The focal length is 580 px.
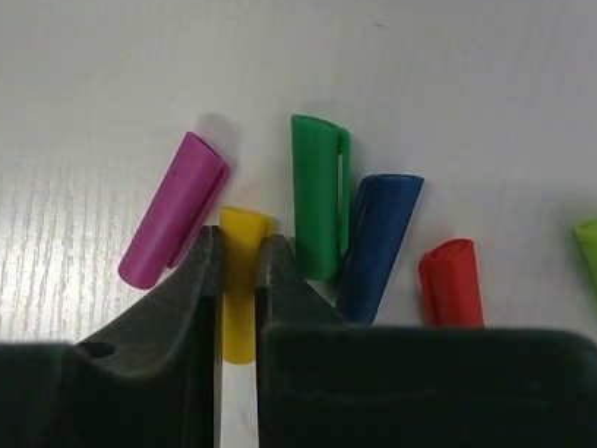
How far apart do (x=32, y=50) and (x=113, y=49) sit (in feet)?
0.07

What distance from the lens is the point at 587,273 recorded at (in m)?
0.16

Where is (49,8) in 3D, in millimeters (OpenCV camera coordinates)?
(-61, -52, 133)

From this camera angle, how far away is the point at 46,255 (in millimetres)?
151

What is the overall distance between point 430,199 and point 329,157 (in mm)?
32

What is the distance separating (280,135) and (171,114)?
0.03 metres

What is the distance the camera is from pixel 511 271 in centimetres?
16.2

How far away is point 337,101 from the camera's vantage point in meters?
0.14

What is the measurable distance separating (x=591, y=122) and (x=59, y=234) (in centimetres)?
14.3

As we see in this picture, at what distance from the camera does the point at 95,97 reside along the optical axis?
0.460 ft

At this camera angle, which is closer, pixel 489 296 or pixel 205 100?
pixel 205 100

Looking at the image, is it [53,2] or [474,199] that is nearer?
[53,2]

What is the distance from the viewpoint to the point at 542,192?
15.6 cm

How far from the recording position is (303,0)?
13.7cm

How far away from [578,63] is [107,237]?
130mm

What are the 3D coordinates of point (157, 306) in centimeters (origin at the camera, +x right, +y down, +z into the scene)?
(-2.3, 1.3, 9.4)

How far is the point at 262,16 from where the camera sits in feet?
0.45

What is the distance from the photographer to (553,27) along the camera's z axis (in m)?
0.14

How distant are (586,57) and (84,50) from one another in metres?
0.13

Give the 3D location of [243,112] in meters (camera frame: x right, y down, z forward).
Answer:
(-0.014, -0.028, 0.144)
